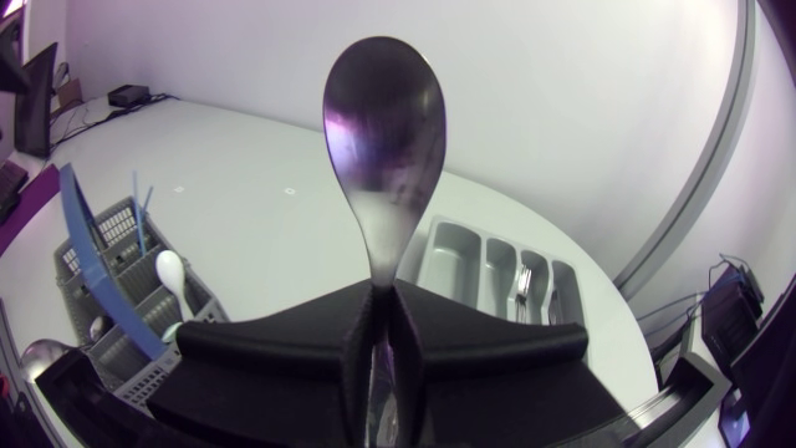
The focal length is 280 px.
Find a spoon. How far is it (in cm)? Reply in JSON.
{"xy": [382, 93], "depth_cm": 7.4}
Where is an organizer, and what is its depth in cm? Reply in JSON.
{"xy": [470, 266], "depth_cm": 42.2}
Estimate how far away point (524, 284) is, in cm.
43.0
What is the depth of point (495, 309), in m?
0.390
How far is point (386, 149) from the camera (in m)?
0.080
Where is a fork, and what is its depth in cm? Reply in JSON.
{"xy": [520, 284], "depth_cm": 42.5}
